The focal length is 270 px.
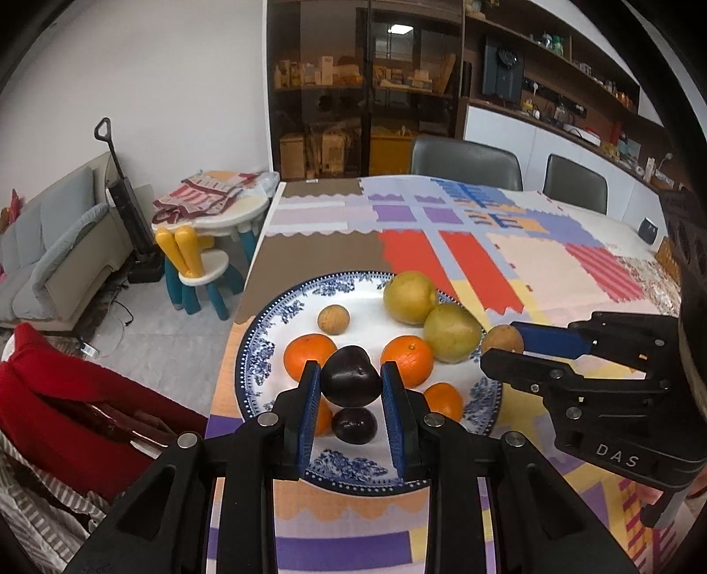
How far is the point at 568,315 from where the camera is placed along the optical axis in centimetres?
26.3

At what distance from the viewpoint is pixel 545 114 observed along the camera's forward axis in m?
1.071

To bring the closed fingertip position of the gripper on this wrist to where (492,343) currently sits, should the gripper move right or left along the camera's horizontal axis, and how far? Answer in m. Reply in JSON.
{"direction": "right", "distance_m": 0.081}

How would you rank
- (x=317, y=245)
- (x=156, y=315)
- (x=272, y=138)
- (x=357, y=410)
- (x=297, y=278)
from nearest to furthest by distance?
(x=357, y=410) → (x=297, y=278) → (x=317, y=245) → (x=272, y=138) → (x=156, y=315)

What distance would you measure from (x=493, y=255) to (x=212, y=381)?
41.98 inches

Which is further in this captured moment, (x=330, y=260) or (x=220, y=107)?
(x=220, y=107)

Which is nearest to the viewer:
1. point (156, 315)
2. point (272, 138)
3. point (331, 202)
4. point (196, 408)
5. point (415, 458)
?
point (415, 458)

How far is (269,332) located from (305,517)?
0.502 ft

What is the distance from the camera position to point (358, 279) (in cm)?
28.2

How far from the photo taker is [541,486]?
4.5 centimetres

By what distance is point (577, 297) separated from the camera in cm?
28.9

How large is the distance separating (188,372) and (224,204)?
0.744 metres

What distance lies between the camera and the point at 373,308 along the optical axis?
26.2 cm

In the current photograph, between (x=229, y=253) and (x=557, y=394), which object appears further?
(x=229, y=253)

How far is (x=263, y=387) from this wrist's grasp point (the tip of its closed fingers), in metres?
0.091

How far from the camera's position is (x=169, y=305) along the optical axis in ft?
4.168

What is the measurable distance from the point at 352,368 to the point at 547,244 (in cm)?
47.1

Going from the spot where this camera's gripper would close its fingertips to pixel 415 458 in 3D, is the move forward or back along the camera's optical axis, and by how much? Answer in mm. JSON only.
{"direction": "back", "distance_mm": 63}

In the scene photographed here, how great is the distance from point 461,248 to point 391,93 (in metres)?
1.096

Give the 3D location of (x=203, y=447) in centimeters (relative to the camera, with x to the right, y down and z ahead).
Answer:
(-4.5, 4.5, 6.5)

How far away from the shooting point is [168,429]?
0.223 m

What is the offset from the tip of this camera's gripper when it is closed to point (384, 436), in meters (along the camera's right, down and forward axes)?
(0.024, 0.060, 0.040)

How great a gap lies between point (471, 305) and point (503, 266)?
0.368 ft

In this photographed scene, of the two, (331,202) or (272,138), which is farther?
(272,138)

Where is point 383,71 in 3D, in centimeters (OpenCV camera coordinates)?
(16.4, -114.5, 99.2)

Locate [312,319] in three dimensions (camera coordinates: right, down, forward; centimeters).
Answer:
(-3.5, 1.8, 24.7)

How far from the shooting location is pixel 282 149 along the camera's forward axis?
1.081m
